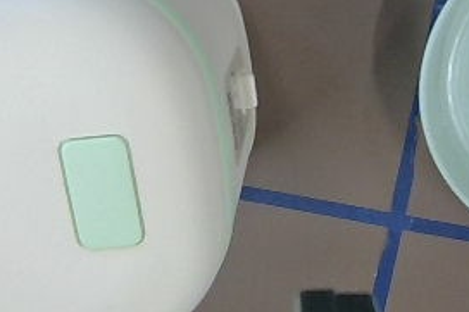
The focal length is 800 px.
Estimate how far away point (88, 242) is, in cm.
30.0
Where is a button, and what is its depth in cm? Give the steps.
Location: (97, 169)
Edges: (69, 198), (135, 186)
Span in pixels = √((135 - 69)² + (198 - 186)²) = 67 px
True span ≈ 2.5 cm
Distance from the camera = focal length · true span / span in pixels = 800 · 2.5 / 67 = 29.9 cm
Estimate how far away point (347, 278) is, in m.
0.502
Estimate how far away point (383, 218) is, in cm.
48.8
